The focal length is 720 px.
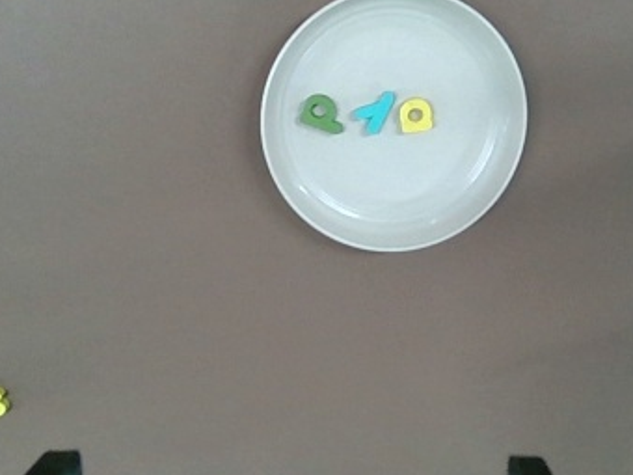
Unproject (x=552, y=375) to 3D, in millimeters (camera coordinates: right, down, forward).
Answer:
(207, 121, 626)

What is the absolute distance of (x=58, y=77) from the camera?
536 millimetres

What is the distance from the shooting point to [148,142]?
0.553m

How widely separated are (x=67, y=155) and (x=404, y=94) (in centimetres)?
26.1

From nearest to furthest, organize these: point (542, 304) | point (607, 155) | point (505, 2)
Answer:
point (505, 2) < point (607, 155) < point (542, 304)

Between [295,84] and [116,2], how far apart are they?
0.141 m

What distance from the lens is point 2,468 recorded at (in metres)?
0.647

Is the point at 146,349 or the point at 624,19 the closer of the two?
the point at 624,19

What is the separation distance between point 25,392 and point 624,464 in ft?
1.765

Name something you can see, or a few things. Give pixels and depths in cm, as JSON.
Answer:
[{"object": "beige plate", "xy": [391, 198], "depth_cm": 56.5}]

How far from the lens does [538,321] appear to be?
1.997 feet

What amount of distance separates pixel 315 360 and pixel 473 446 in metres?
0.168

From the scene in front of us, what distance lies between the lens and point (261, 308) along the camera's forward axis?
601 millimetres

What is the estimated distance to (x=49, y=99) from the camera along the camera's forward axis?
0.541 meters

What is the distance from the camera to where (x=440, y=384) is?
0.627 metres

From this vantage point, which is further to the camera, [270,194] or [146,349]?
[146,349]

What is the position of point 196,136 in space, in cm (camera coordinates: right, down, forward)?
(-9.1, -7.7, 55.2)

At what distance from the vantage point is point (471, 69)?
532mm
